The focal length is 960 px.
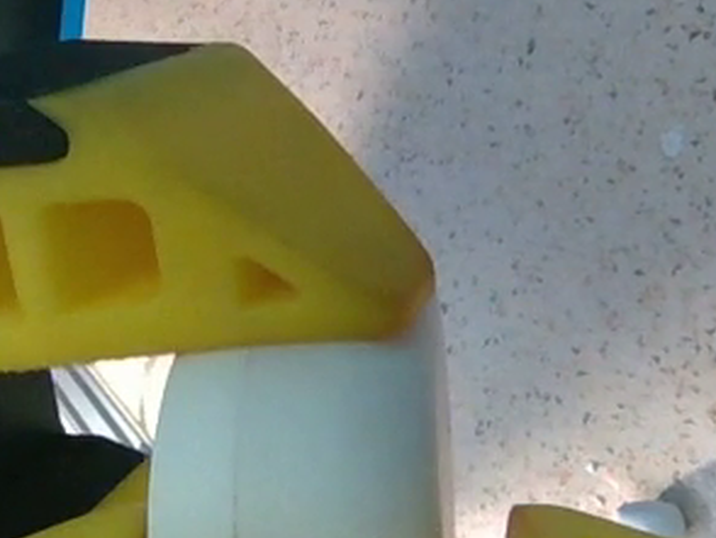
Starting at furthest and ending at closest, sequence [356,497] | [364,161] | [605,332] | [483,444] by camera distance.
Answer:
[364,161] > [483,444] > [605,332] > [356,497]

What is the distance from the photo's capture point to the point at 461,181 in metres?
0.355

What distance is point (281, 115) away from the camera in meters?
0.102

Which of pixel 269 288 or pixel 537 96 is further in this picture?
pixel 537 96

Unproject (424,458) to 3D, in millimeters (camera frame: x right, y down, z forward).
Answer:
(6, 16, 85)

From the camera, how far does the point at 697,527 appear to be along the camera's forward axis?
291 mm

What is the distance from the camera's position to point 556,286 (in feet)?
1.066

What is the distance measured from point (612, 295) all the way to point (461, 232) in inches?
2.74

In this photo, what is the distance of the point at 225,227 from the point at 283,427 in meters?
0.018

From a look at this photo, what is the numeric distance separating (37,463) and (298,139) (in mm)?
83

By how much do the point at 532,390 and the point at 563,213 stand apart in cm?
6.4

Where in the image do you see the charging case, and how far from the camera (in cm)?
[295,531], 8.0 cm

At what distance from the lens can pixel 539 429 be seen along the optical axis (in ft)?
1.108

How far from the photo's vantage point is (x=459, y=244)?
360 millimetres

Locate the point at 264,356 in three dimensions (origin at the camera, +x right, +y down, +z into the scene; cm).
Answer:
(-0.9, 0.8, 8.8)

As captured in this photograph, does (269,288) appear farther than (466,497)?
No

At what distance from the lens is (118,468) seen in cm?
15.2

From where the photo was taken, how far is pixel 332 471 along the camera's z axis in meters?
0.081
